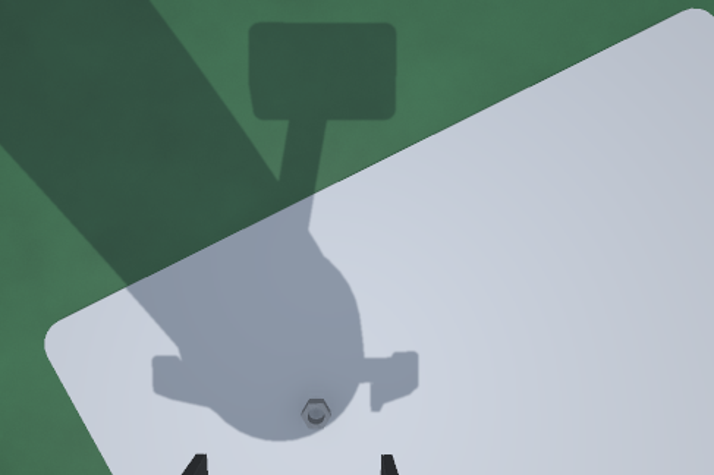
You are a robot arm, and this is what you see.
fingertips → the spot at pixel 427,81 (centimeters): 19
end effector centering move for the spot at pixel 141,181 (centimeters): 8 to the left / 12 up
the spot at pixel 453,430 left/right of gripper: right
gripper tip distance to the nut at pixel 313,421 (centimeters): 4
